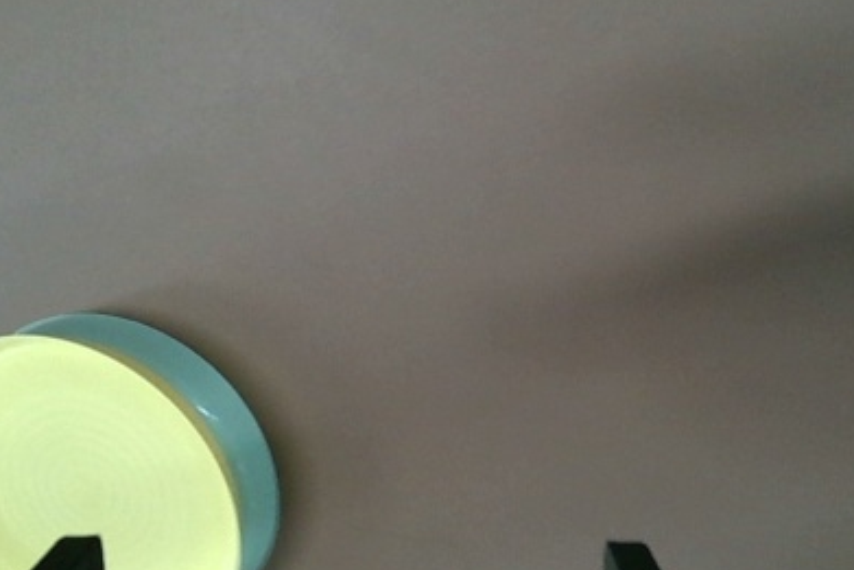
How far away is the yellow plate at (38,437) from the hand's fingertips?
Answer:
31.2cm
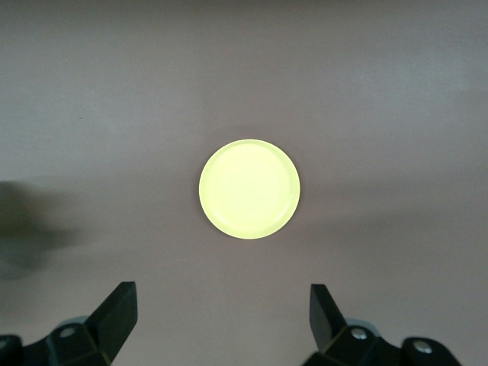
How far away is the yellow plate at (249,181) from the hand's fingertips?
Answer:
38.9cm
